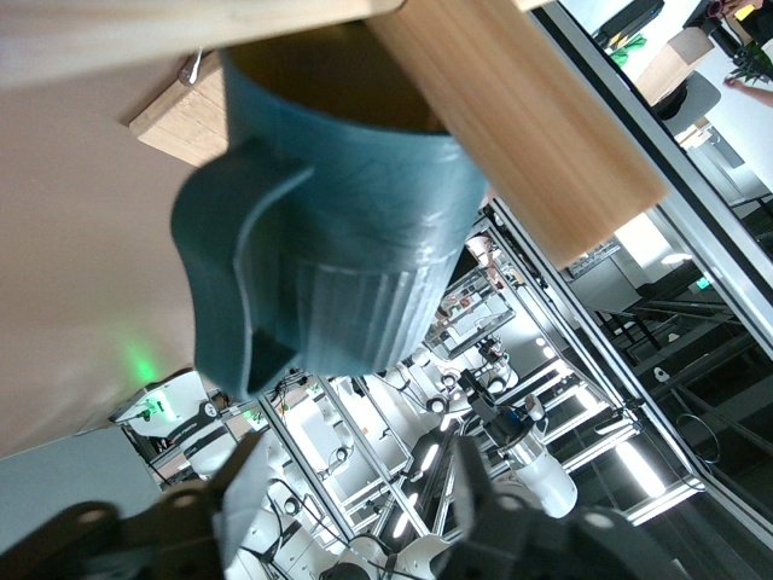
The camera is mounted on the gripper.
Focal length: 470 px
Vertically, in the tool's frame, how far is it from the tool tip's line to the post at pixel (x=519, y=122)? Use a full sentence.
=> Aligning the fingers with the post at pixel (x=519, y=122), as seen in the wrist camera, takes a vertical move of 100 mm up.
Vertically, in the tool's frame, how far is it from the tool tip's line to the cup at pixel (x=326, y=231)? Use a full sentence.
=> Aligning the fingers with the cup at pixel (x=326, y=231), as seen in the wrist camera, takes a vertical move of 82 mm up.
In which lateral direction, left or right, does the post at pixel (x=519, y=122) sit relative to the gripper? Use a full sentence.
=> For alignment with the post at pixel (x=519, y=122), the direction of travel is right.
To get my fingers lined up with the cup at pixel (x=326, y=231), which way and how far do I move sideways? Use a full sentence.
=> The horizontal offset in the image from the tool tip to the cup at pixel (x=326, y=231) is 5 mm left.
